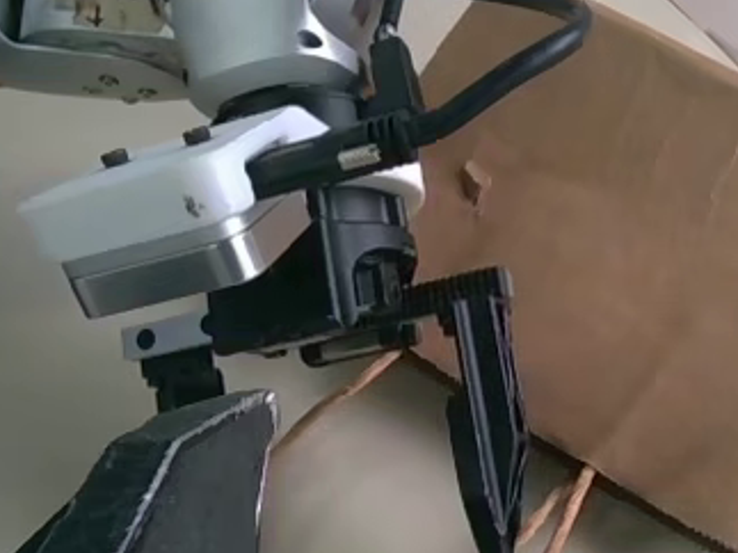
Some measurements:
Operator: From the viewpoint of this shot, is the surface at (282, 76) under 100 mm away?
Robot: No
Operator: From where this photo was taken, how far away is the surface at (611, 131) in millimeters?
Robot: About 304 mm
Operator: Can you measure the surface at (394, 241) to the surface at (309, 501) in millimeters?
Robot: About 90 mm
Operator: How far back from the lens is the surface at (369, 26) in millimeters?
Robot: About 250 mm
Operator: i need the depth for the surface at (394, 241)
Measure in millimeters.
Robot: About 226 mm
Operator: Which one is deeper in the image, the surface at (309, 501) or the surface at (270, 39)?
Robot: The surface at (309, 501)
